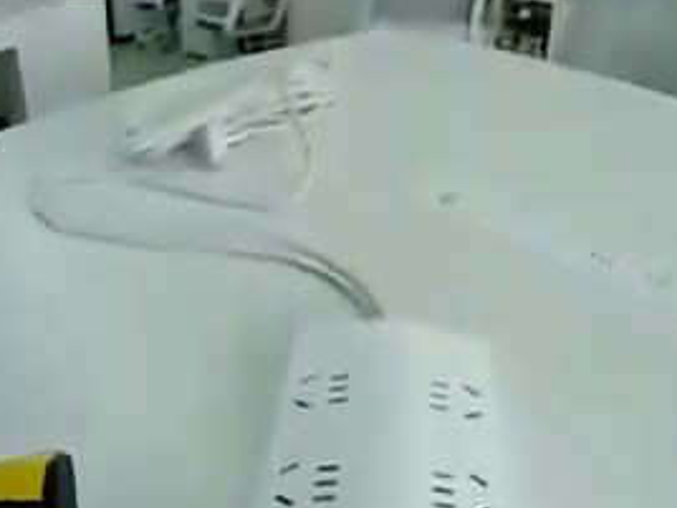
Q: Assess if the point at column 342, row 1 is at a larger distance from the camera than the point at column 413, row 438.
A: yes
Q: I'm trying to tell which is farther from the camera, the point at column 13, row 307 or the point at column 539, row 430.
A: point at column 13, row 307
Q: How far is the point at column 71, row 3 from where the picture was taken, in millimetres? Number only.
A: 1670
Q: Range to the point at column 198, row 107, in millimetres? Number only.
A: 428
